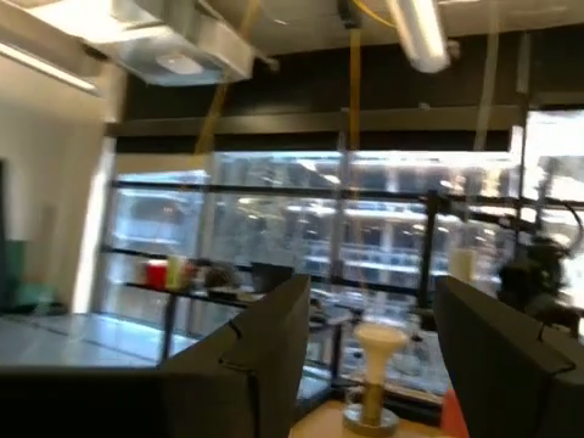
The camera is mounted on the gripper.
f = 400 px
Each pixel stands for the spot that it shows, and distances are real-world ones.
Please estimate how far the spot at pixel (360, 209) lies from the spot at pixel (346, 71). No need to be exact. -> 4 ft
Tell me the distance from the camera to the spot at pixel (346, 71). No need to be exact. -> 12 ft
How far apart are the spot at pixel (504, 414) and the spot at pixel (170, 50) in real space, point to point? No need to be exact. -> 13 ft
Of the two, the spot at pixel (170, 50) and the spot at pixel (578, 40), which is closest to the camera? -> The spot at pixel (578, 40)
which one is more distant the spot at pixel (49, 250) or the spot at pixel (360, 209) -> The spot at pixel (49, 250)
